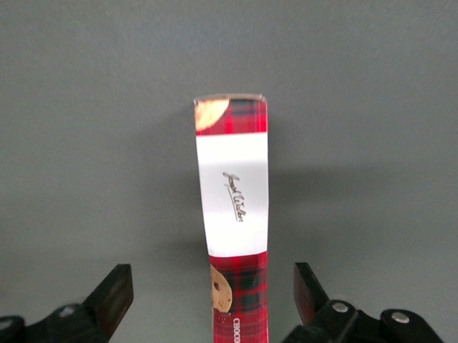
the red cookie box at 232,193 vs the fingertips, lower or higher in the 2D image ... higher
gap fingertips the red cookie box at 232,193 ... 4.4 cm
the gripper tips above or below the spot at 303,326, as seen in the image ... above
